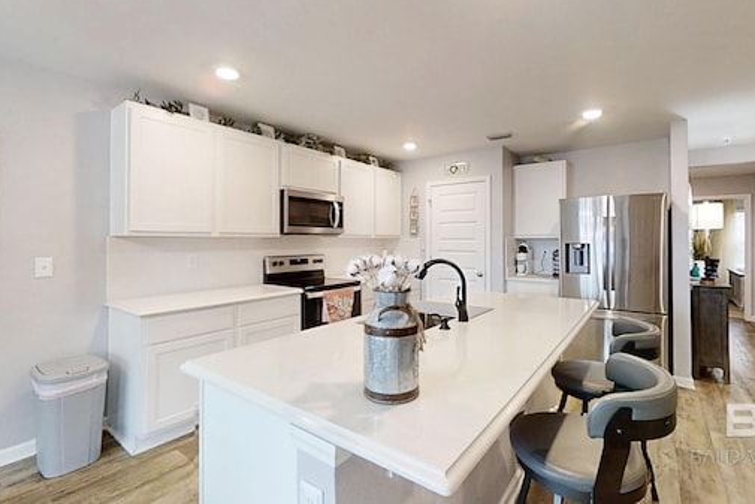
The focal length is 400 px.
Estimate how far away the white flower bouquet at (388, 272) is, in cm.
113.2
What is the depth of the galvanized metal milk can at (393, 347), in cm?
102.5
